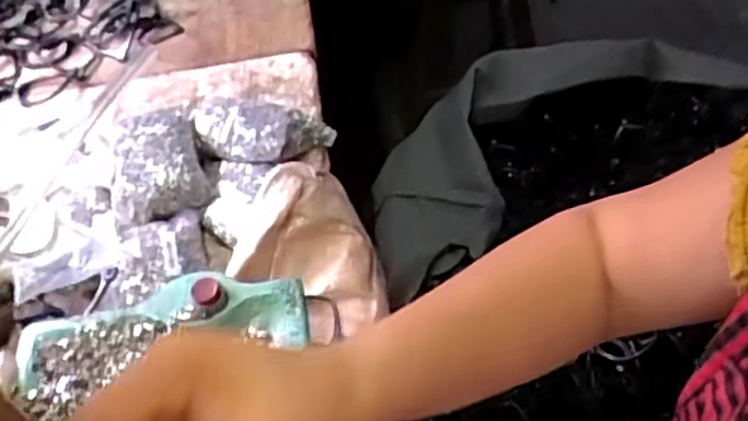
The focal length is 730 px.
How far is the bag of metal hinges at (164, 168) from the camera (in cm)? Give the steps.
Endpoints: (162, 109), (162, 220)
Actual span ≈ 9.3 cm
Span in pixels = 220 − 109 = 111 px
Depth = focal length × actual span / span in pixels = 730 × 9.3 / 111 = 61.2 cm
